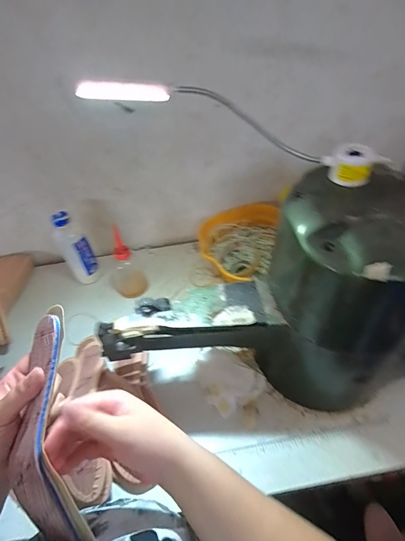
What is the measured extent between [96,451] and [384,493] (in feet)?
3.20

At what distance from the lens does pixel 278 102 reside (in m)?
0.60

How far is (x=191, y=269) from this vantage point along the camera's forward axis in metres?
0.74

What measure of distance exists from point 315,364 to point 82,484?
356mm

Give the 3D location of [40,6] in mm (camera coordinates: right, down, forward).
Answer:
(-165, -268, 332)

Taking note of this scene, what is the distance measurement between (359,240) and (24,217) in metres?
0.66

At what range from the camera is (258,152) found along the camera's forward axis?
0.68 metres

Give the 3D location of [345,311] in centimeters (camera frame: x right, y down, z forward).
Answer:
(16.4, 4.7, 37.3)

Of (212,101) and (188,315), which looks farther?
(212,101)

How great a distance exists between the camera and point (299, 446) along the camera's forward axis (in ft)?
1.62

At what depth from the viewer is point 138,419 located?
30.7 centimetres

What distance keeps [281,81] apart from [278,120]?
0.224 ft

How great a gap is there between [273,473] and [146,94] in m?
0.52

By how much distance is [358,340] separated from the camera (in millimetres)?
397

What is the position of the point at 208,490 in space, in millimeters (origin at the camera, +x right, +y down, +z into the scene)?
(6, 199, 296)

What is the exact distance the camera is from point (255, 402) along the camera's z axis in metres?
0.54

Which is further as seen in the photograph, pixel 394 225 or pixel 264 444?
pixel 264 444

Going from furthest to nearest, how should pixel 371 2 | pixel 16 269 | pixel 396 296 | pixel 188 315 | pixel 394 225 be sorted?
pixel 16 269 > pixel 371 2 > pixel 188 315 > pixel 396 296 > pixel 394 225

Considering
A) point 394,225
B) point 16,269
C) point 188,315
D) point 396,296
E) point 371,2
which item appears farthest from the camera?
point 16,269

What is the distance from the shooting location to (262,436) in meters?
0.51

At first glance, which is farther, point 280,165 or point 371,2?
point 280,165

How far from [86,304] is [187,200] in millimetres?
318

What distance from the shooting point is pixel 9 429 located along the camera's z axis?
1.006 ft
